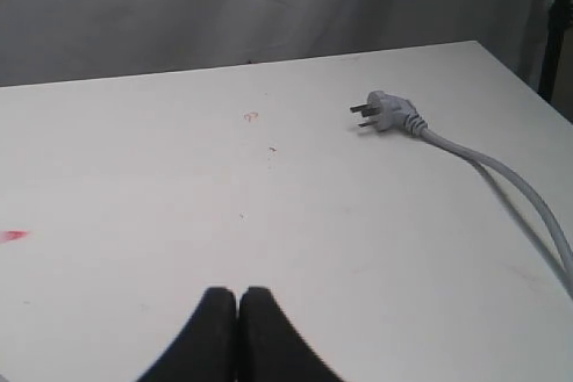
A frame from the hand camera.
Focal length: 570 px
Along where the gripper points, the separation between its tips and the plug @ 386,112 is 39.7 cm.
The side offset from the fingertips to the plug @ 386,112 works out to 14.1 cm right.
